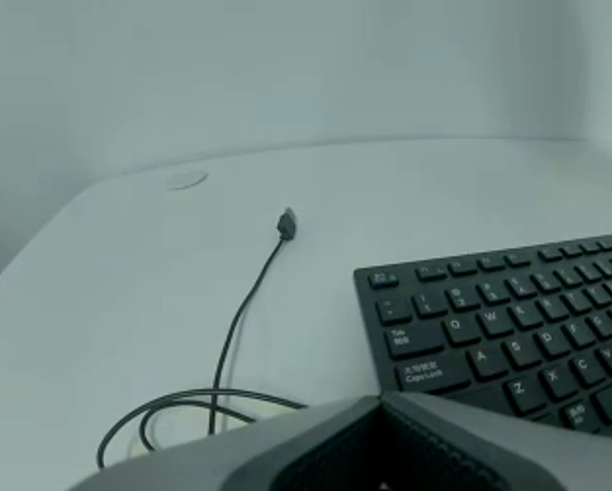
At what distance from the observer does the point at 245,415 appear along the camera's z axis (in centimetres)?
13.2

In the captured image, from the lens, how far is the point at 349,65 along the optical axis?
0.387 meters

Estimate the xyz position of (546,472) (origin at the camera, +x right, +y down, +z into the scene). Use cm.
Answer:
(4.8, 5.0, 4.0)

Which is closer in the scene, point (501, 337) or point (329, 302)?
point (501, 337)

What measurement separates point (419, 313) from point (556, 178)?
31.9cm

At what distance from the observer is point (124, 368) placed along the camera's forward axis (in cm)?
16.7

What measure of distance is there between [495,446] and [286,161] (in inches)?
15.42

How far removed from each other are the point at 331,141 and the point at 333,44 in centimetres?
14.4

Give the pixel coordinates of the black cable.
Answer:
[225, 347]

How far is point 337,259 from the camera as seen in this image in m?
0.220

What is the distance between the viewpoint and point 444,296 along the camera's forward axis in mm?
142

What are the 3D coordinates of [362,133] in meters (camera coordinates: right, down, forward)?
(0.084, -0.176, 0.440)

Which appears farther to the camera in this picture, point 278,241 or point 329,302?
point 278,241

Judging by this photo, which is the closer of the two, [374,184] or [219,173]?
[374,184]

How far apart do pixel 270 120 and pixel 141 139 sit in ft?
0.670

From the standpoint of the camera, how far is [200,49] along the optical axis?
1.228ft

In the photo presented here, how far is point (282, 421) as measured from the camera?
8.7 cm

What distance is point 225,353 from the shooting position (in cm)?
16.3

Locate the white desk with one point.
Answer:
[69,313]
